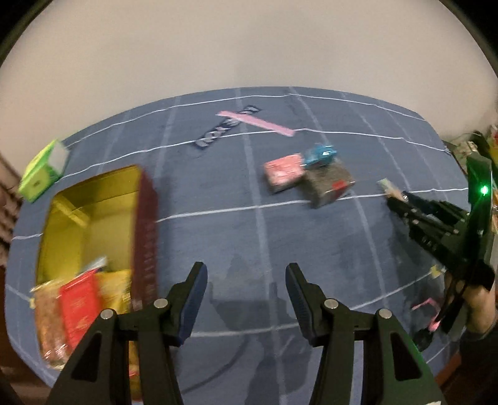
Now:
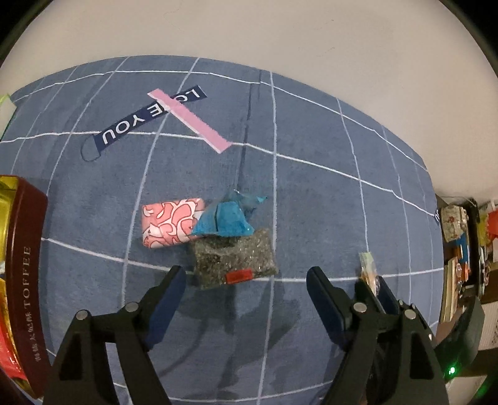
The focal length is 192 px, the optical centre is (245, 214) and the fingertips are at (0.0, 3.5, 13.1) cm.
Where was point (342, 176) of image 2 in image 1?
[367, 136]
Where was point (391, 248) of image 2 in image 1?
[419, 174]
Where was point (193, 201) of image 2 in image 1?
[296, 154]
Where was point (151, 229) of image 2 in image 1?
[277, 173]
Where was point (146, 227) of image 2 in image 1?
[272, 173]
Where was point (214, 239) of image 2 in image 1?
[316, 170]
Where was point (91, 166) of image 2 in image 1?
[199, 161]
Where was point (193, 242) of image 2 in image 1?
[306, 173]
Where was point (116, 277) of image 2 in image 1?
[250, 221]
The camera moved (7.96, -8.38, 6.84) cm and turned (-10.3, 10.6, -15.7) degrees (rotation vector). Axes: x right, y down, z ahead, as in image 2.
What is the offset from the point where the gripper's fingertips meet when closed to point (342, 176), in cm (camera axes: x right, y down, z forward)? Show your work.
Match in image 1: (367, 136)
Lens distortion: too large to triangulate
Estimated depth ≈ 21.4 cm
Right of the camera ≈ 12.2 cm
Down from the camera ≈ -4.8 cm
From the fingertips = (right, down, depth) - fingertips = (12.2, -4.8, 21.4) - (0.0, 3.5, 13.1) = (12.2, -8.3, 8.3) cm
Between the fingers? no
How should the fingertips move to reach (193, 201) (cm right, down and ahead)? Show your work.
Match in image 1: (296, 154)
Lens distortion: too large to triangulate
Estimated depth ≈ 13.5 cm
Right of the camera = (x - centre x) * depth / focal length = (193 - 245) * 13.5 / 192 = -3.7 cm
Down from the camera = (y - centre y) * depth / focal length = (201 - 214) * 13.5 / 192 = -0.9 cm
From the fingertips = (right, down, depth) - fingertips = (-3.7, -0.9, 13.5) - (0.0, 3.5, 13.1) = (-3.7, -4.4, 0.4) cm
Between the fingers? no
